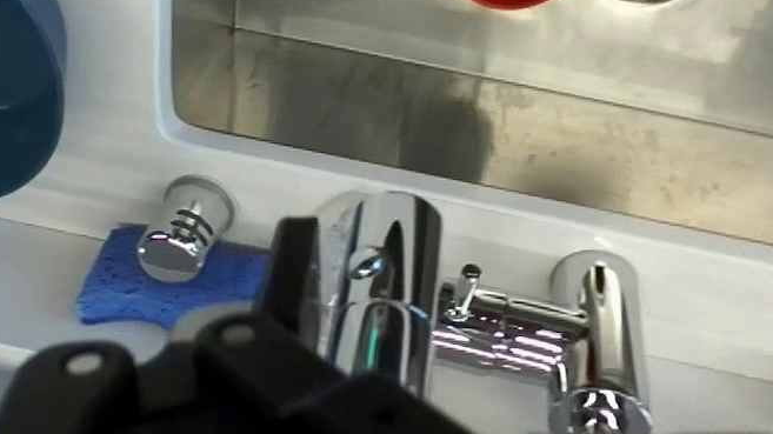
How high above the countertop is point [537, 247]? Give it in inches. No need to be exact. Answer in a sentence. Its height is 0 inches.
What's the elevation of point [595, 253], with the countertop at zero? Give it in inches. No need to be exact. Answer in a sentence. Its height is 0 inches.
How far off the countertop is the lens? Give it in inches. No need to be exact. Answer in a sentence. The camera is at 17 inches.
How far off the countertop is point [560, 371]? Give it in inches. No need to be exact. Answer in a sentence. Its height is 4 inches.
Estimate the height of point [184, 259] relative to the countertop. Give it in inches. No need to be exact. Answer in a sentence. Its height is 2 inches.
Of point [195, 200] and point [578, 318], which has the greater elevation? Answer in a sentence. It's point [578, 318].
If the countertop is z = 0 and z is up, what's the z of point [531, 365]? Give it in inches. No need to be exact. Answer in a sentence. It's 3 inches up.
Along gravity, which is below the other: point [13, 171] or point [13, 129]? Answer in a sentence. It's point [13, 129].
